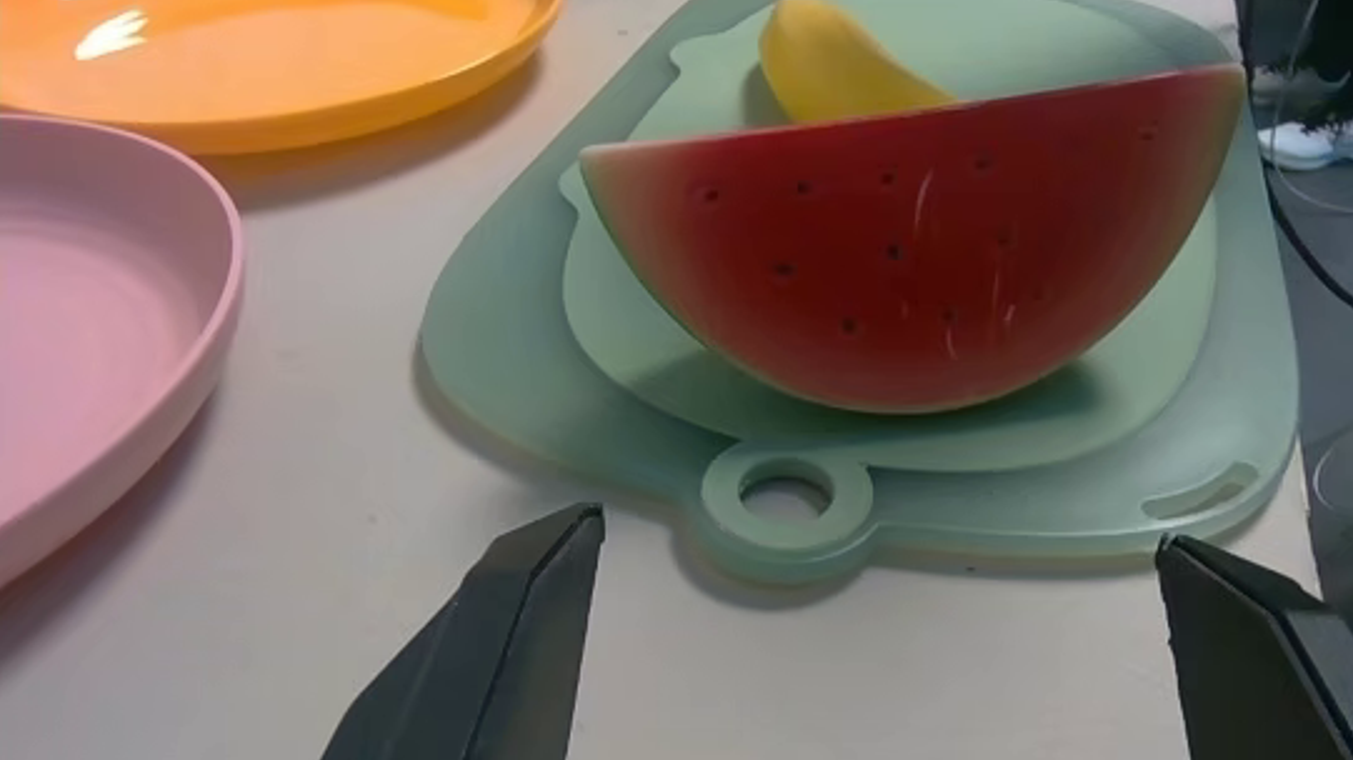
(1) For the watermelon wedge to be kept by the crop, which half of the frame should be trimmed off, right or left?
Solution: left
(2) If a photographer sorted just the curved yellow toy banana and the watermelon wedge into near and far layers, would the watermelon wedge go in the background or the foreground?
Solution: the foreground
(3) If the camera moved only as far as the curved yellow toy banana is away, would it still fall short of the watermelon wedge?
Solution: no
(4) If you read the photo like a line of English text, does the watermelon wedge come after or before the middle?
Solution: after
